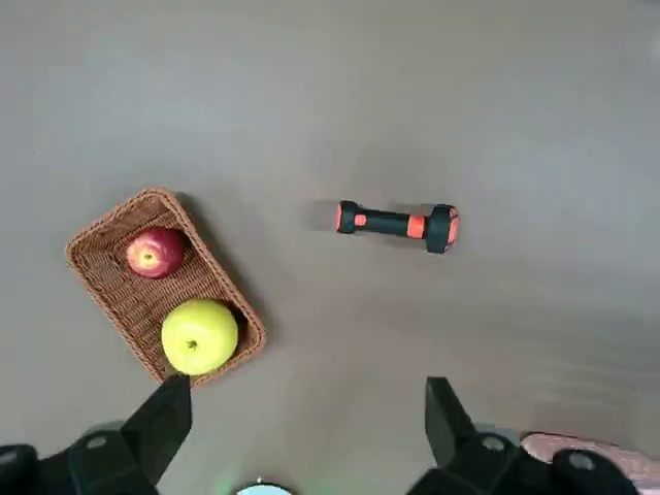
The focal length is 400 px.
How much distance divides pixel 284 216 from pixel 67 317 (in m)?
0.407

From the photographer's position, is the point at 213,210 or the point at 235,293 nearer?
the point at 235,293

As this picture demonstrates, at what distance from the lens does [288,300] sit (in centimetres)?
66.7

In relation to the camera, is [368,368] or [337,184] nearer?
[337,184]

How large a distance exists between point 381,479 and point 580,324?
0.445m

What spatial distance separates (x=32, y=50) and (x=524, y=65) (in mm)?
746

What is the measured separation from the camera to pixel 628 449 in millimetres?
716

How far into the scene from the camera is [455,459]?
10.0 centimetres

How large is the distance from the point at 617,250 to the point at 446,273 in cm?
28.6

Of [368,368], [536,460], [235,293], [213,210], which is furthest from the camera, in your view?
[368,368]

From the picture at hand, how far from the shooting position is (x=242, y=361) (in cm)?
62.9

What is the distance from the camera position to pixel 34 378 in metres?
0.687

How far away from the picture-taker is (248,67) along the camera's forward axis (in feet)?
1.986

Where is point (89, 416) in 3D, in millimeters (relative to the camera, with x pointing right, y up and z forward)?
(-428, -287, 699)

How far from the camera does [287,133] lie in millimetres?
622

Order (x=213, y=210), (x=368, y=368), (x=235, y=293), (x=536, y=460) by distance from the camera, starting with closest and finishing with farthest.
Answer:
(x=536, y=460), (x=235, y=293), (x=213, y=210), (x=368, y=368)

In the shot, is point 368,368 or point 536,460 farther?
point 368,368

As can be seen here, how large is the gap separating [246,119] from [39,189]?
35.3 centimetres

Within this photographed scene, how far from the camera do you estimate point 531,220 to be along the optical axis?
647 millimetres

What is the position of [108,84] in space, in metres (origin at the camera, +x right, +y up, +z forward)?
(-0.342, 0.260, 0.608)

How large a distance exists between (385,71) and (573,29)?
11.41 inches

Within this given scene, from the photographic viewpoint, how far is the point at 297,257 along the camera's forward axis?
25.80 inches

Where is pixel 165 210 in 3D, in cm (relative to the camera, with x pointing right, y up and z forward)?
(-26.5, 6.8, 63.7)
